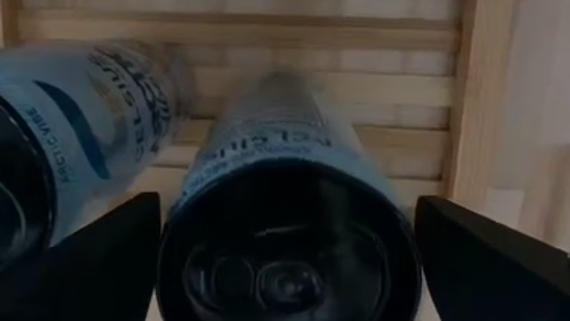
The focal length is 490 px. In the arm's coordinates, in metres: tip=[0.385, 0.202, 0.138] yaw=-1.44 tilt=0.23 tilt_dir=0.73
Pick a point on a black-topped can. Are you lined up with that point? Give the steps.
Black-topped can: pixel (286, 271)
Spot straight below the gripper: (302, 221)
Offset right in the picture ≈ -0.003 m
Offset up in the picture ≈ -0.007 m
Picture right, in the arm's axes = (cos(yaw), sin(yaw)) = (cos(-1.44), sin(-1.44)) = (0.130, -0.991)
Picture up, in the arm's axes = (-sin(yaw), cos(yaw)) = (0.991, 0.130)
Move = offset right × picture right + offset up × picture up = -0.003 × (0.130, -0.991) + (-0.007) × (0.991, 0.130) = (-0.007, 0.002) m
Target = tip + move = (0.385, 0.202) + (-0.007, 0.002) = (0.378, 0.204) m
Length of the move = √((-0.007)² + 0.002²) = 0.007 m
Lined up (within 0.02 m)? 0.007 < 0.02, so yes
